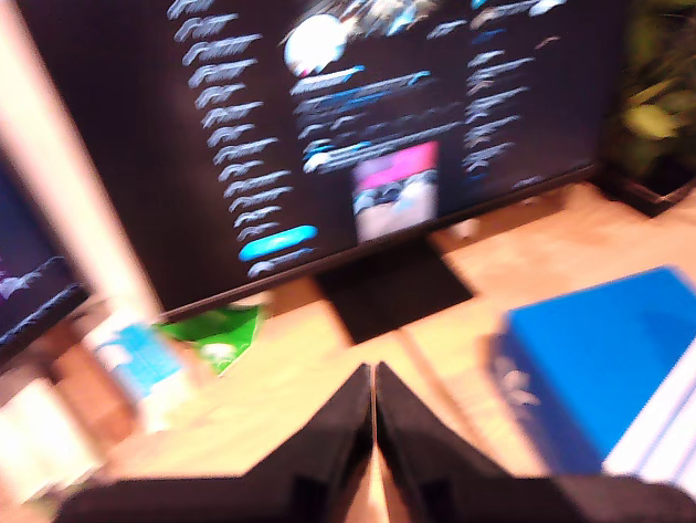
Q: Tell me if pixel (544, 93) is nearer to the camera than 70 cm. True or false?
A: True.
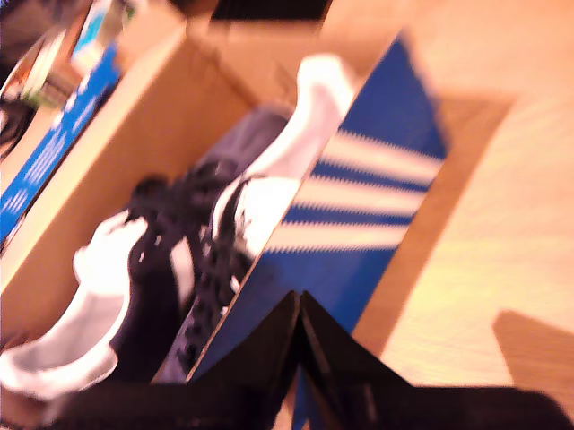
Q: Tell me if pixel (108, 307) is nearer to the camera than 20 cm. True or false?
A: False.
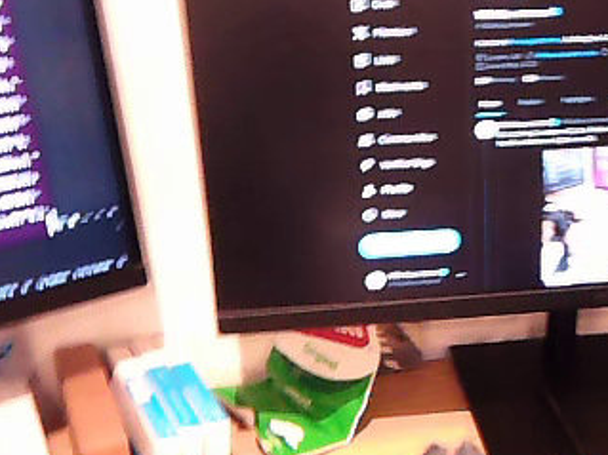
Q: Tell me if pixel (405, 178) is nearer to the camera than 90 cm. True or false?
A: True.
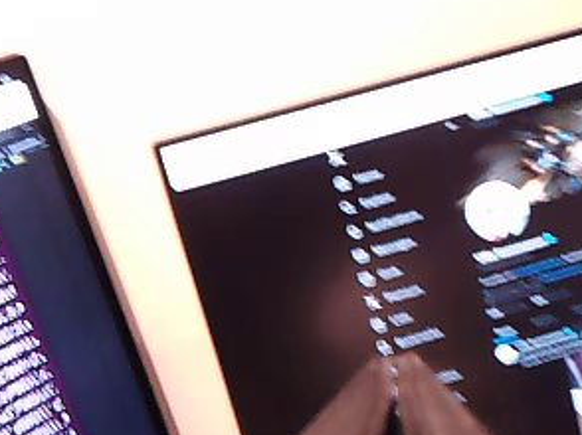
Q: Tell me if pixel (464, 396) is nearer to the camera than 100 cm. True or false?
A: True.
